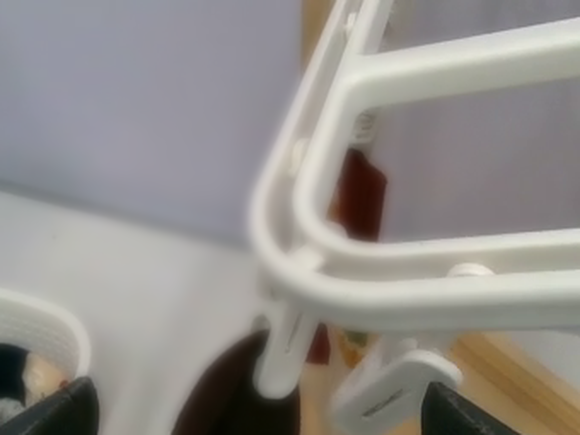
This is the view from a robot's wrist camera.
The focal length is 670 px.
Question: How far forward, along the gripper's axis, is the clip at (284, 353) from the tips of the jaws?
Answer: 2.7 centimeters.

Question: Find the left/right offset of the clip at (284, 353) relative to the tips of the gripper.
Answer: 0.7 centimeters to the right.

